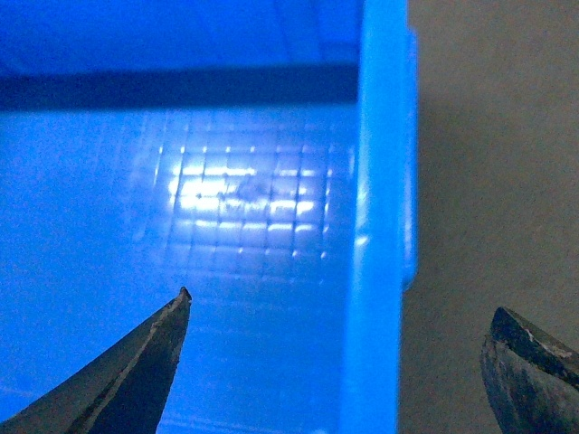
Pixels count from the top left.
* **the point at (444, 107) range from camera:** 29.6 centimetres
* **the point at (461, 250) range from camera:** 26.0 centimetres
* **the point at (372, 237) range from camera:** 9.9 centimetres
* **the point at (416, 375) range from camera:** 24.1 centimetres
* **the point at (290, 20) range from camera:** 25.5 centimetres
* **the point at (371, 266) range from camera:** 9.8 centimetres
